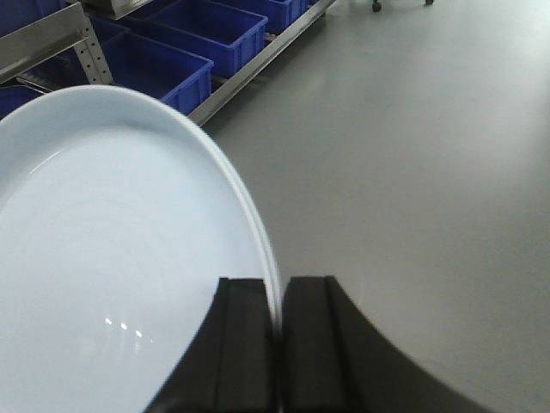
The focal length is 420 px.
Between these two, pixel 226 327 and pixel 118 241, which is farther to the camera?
pixel 118 241

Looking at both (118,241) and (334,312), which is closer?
(334,312)

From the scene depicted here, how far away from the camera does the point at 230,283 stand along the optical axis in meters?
0.108

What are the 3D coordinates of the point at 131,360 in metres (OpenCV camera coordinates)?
(-0.050, 0.058, 0.149)

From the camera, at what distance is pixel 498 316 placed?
3.336ft

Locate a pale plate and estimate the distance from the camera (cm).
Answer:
[113,249], 15.7 cm

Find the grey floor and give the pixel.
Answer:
[412,172]

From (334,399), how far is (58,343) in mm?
124

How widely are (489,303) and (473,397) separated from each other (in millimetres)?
327

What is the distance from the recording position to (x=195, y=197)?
14.6cm

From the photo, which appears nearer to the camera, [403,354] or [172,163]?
[403,354]

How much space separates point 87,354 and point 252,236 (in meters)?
0.077

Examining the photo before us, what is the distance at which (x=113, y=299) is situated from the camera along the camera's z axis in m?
0.155

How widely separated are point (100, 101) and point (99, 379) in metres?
0.099

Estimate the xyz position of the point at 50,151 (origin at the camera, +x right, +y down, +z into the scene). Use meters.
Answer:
(-0.087, -0.016, 0.165)

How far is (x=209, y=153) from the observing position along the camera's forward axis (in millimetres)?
136

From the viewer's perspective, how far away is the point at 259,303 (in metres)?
0.101

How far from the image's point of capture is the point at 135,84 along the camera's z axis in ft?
5.651

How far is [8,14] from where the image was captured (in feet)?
3.288
